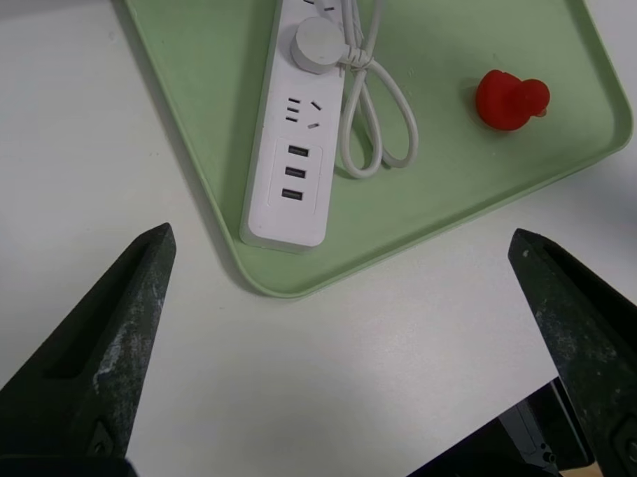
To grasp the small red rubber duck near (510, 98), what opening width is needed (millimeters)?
51 mm
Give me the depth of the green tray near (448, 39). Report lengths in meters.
0.360 m
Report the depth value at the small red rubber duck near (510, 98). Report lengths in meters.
0.338 m
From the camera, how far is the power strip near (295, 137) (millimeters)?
276 mm
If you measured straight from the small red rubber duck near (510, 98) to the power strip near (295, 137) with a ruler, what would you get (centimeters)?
17.8 cm
